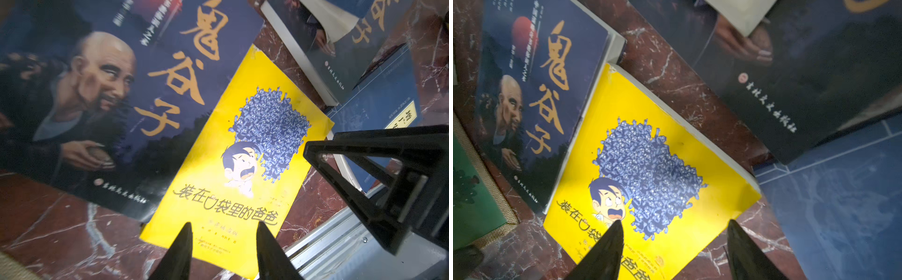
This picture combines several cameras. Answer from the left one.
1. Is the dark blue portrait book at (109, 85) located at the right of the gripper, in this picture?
no
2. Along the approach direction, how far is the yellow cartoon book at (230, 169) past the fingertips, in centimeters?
I'd say 8 cm.
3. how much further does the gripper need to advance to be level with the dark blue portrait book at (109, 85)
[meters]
0.07 m ahead.
